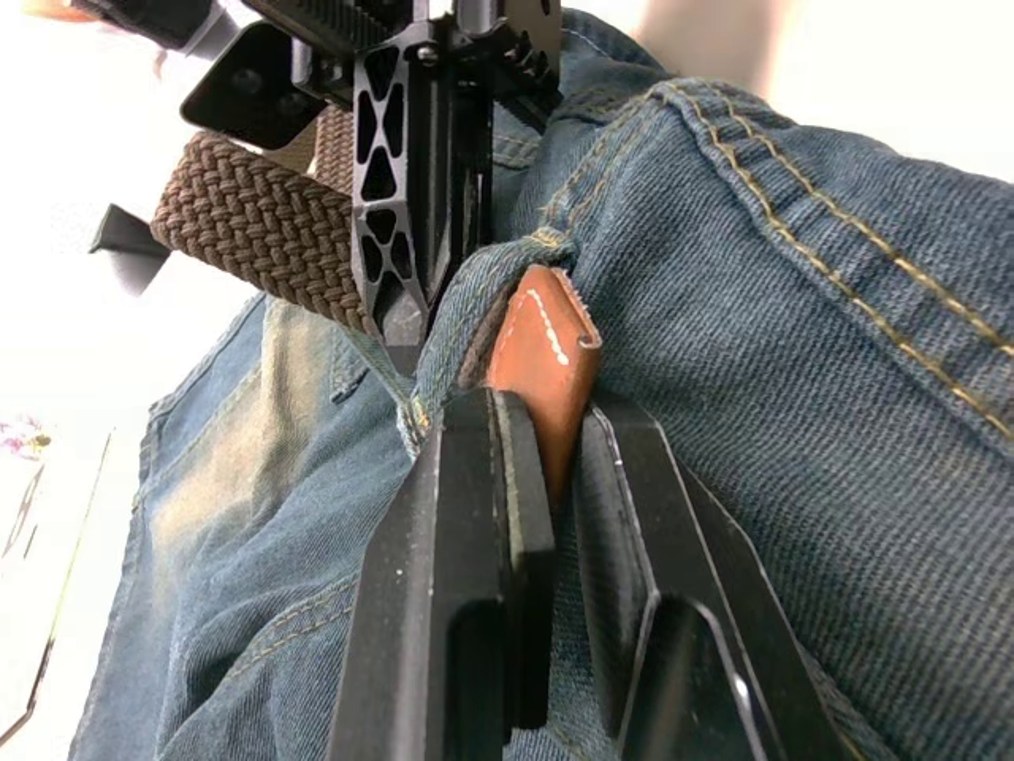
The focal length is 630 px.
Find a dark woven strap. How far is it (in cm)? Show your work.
Location: (251, 217)
Edge pixels: (253, 282), (302, 177)
Size in the image = √((302 - 253)² + (282 - 177)²) = 116 px
True size ≈ 3.0 cm
Depth = focal length · true size / size in the image = 630 · 3.0 / 116 = 16.3 cm
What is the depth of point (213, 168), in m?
0.158
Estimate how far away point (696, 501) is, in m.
0.067
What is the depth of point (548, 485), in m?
0.084
